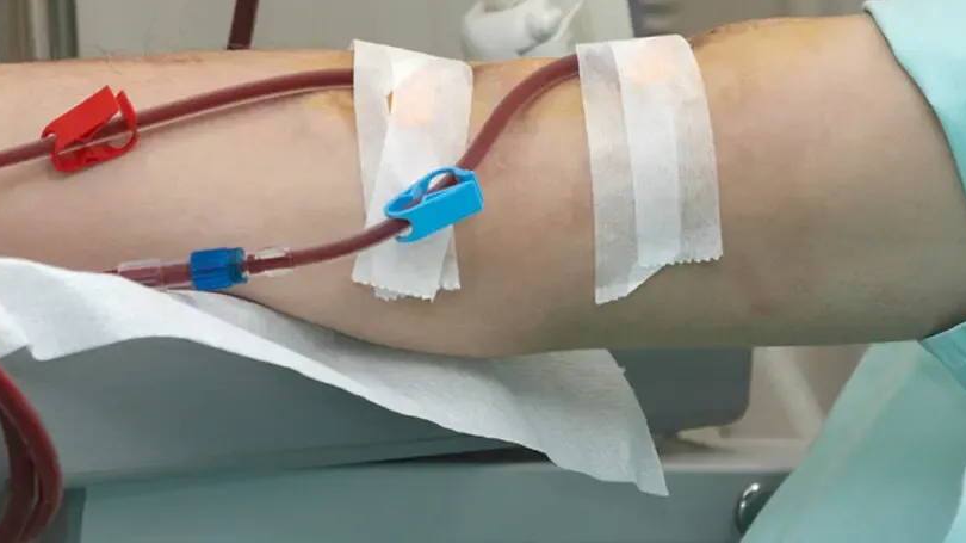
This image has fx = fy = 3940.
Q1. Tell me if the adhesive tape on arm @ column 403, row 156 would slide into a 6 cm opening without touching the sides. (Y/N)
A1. Y

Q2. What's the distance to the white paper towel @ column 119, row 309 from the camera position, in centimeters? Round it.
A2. It's roughly 115 cm from the lens.

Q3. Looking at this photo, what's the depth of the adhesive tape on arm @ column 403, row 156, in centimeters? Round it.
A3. It's roughly 121 cm from the lens.

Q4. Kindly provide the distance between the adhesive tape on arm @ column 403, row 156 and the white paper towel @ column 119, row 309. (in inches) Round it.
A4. It's about 5 in.

